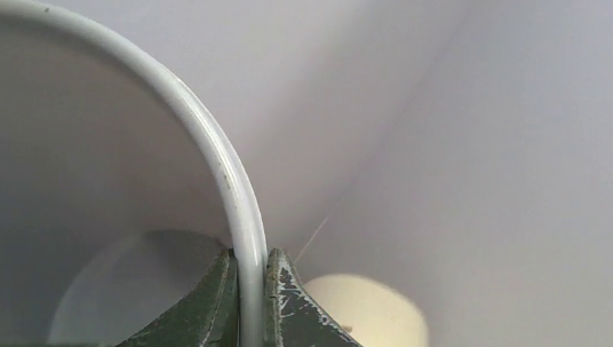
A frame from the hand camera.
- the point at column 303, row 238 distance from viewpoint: 85 centimetres
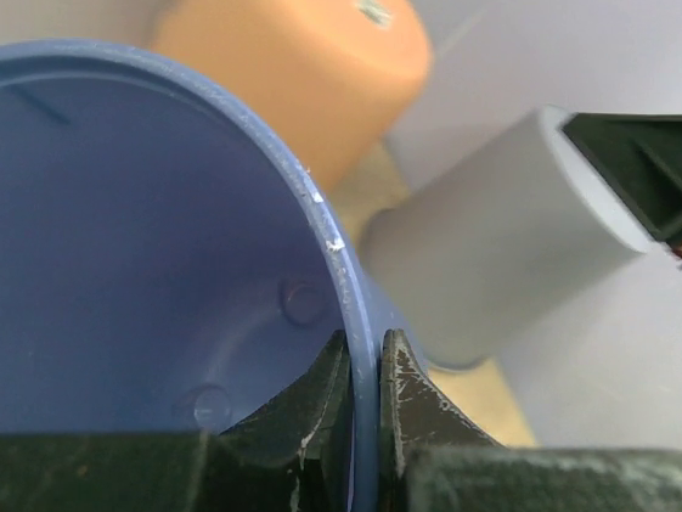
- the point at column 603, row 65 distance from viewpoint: 63 centimetres
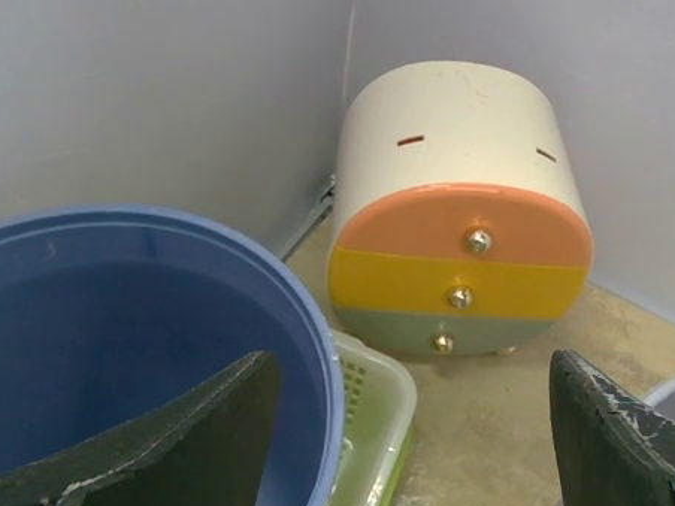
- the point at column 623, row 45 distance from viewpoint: 57 centimetres
